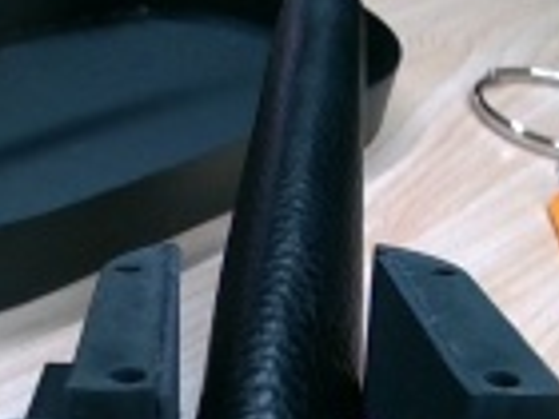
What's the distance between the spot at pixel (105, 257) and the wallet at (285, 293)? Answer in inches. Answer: I'd say 5.9 in.
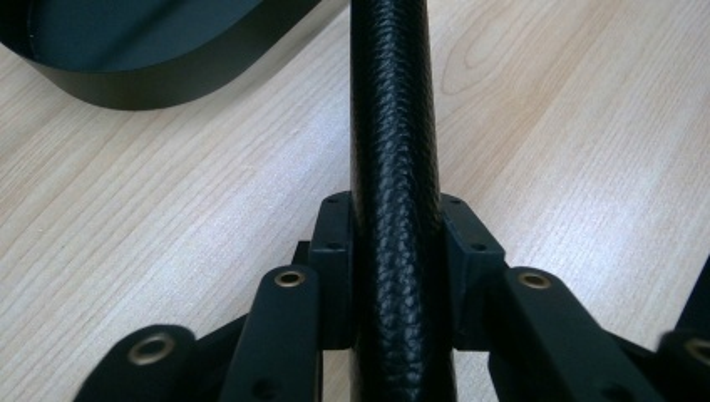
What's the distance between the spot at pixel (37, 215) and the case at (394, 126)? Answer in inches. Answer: I'd say 7.2 in.
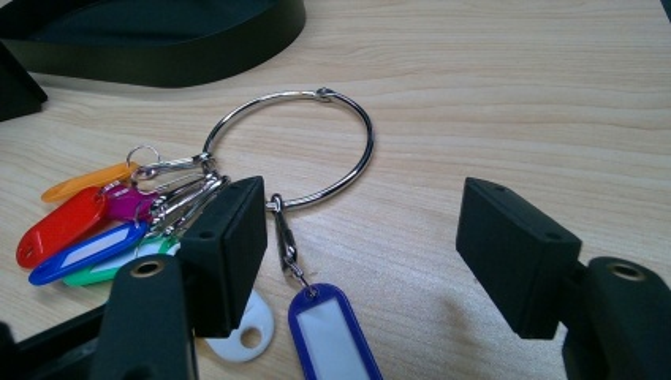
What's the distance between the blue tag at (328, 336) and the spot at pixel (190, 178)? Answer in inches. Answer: I'd say 4.2 in.
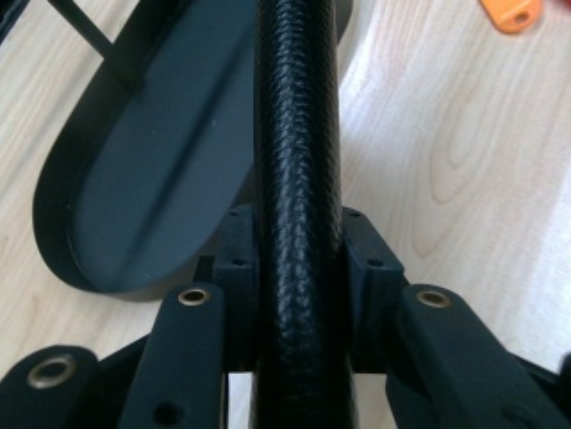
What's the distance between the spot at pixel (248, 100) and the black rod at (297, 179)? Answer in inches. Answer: I'd say 7.4 in.
